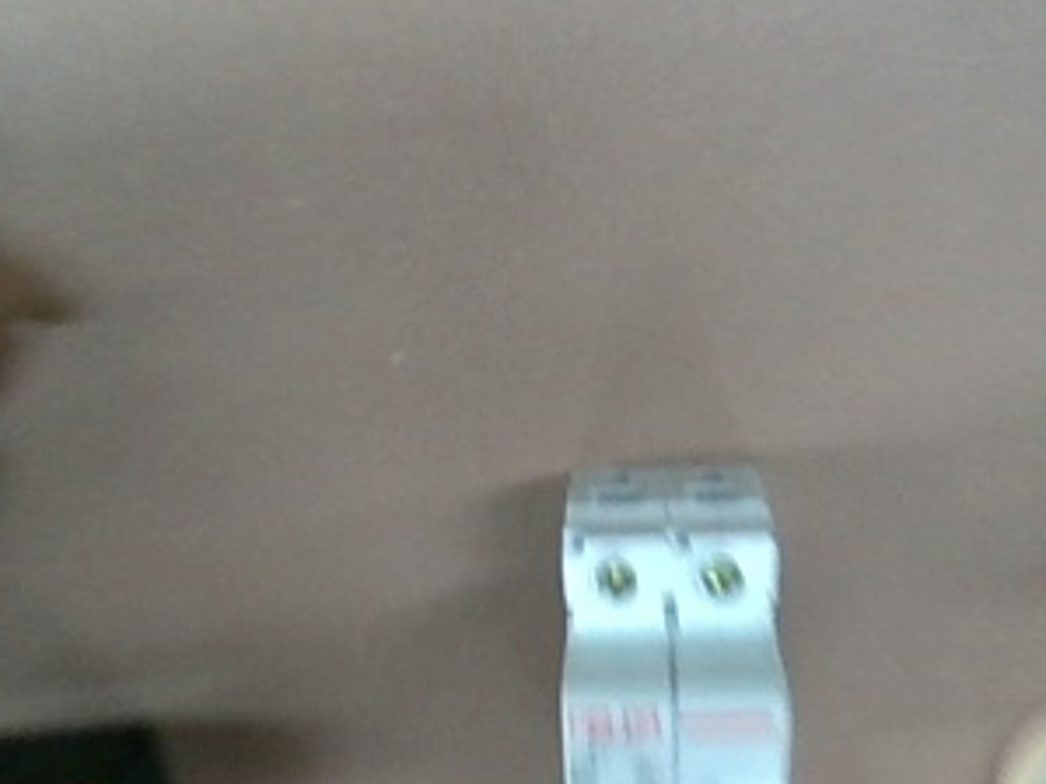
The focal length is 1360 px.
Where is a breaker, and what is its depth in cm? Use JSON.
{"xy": [676, 757], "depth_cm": 22.0}
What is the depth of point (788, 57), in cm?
23.6
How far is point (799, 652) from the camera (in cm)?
28.4
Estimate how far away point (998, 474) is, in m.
0.267
